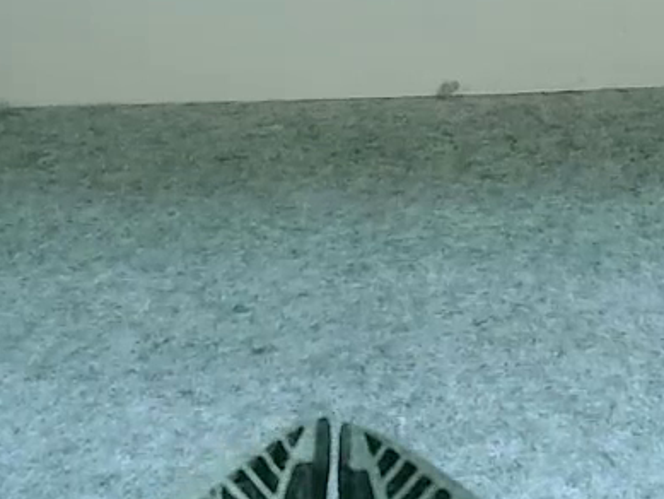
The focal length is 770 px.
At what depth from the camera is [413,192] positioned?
0.368m

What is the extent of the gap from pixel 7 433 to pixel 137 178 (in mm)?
165

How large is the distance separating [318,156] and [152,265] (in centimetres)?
10.9

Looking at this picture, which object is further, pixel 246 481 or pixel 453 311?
pixel 453 311

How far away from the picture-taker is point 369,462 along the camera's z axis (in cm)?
11.6

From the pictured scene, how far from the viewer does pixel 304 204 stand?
14.54 inches

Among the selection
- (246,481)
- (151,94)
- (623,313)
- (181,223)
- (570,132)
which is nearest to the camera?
(246,481)

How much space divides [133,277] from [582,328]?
188 millimetres

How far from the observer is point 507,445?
24.4cm

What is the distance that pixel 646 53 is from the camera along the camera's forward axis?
0.421m

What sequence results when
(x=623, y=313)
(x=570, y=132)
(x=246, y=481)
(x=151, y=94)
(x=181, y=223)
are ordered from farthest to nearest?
(x=151, y=94) > (x=570, y=132) > (x=181, y=223) > (x=623, y=313) > (x=246, y=481)

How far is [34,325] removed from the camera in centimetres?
31.7

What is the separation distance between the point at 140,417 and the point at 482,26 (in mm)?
279

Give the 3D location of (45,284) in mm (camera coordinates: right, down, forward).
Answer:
(-122, 15, 338)

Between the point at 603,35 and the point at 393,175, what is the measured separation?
0.479 ft

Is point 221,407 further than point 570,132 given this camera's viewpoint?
No

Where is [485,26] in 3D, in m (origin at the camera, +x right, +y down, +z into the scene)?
(0.084, -0.122, 0.423)

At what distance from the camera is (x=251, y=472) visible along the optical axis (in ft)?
0.372

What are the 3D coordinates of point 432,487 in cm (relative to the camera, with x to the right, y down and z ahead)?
(1.4, 3.4, 10.8)

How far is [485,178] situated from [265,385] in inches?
6.30

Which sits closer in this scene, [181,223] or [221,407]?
[221,407]

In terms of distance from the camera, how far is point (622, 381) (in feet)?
0.856

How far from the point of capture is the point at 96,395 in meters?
0.282
